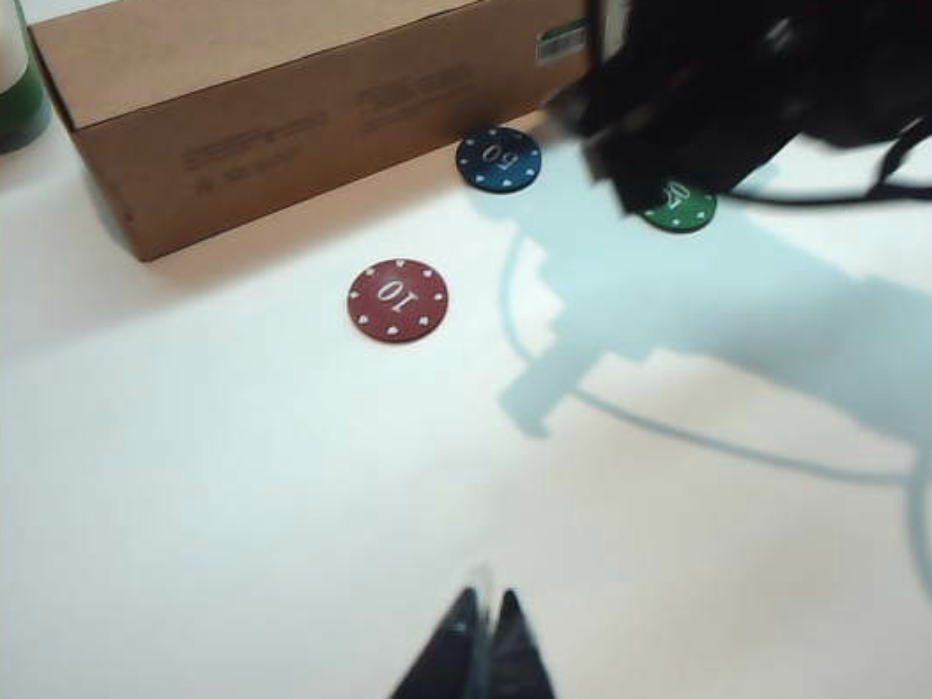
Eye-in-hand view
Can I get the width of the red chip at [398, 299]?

approx. 1.5 inches

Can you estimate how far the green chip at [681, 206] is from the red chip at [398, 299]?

approx. 5.1 inches

